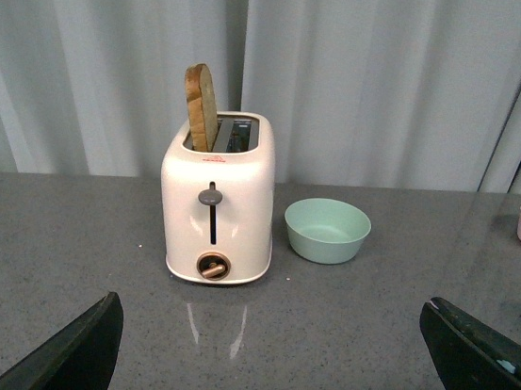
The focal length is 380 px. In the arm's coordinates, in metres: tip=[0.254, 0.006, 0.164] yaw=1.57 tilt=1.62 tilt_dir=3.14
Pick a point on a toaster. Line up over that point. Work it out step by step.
Toaster: at (218, 191)
Going straight down, the gripper lands: below the picture
Offset right in the picture ≈ -0.023 m
Offset up in the picture ≈ 0.273 m
Picture right, in the arm's axes = (cos(yaw), sin(yaw)) = (cos(1.57), sin(1.57)) = (0.001, 1.000)
Picture up, in the arm's axes = (-sin(yaw), cos(yaw)) = (-1.000, 0.001)
Move = offset right × picture right + offset up × picture up = -0.023 × (0.001, 1.000) + 0.273 × (-1.000, 0.001) = (-0.273, -0.023) m
Goal = tip + move = (0.254, 0.006) + (-0.273, -0.023) = (-0.019, -0.017) m
Length of the move = √((-0.273)² + (-0.023)²) = 0.274 m
Lined up to begin with (within 0.02 m)? 0.274 ≥ 0.02, so no
